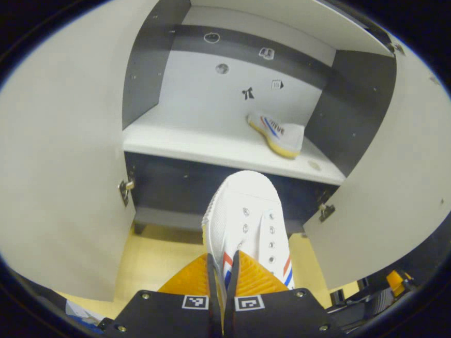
[INFO] measured depth of the spot at 170,249: 0.298 m
[INFO] camera range to the spot at 300,107: 0.407 m
[INFO] viewer distance to the spot at 269,93: 0.376 m
[INFO] camera range to the spot at 181,265: 0.275 m
[INFO] the spot at 309,256 vs the spot at 171,269 nearer camera: the spot at 171,269
[INFO] estimated 3D distance, the spot at 309,256 to the spot at 170,249: 0.341 m
